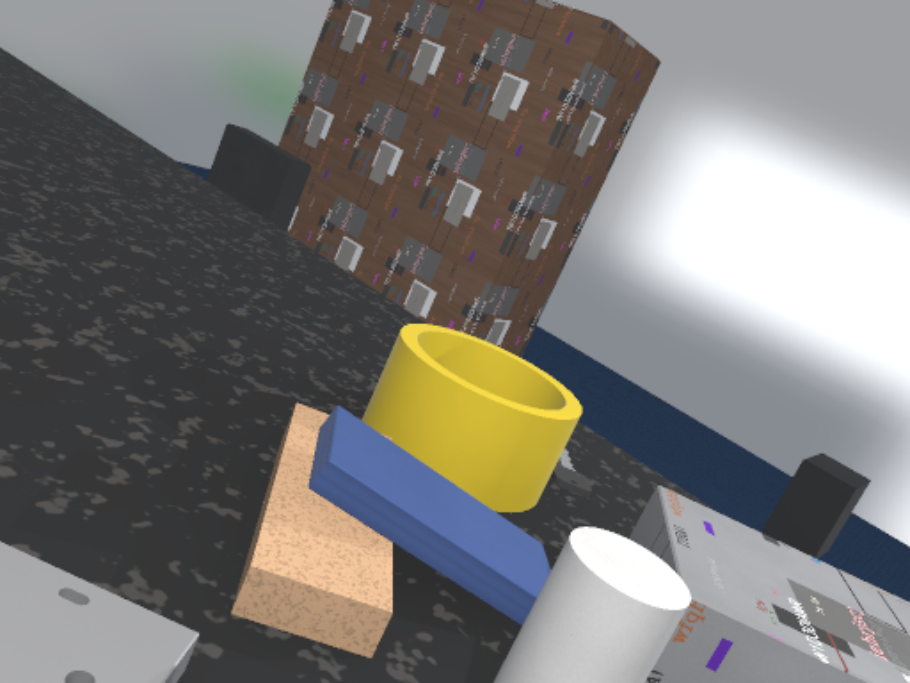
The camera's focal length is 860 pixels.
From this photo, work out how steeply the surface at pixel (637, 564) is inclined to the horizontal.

Roughly 0 deg

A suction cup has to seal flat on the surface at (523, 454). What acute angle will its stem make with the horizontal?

Roughly 0 deg

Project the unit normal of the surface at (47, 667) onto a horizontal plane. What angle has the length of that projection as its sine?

Roughly 0 deg

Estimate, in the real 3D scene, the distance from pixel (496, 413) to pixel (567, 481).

Roughly 4 inches

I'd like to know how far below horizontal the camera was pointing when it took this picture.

Roughly 14 deg

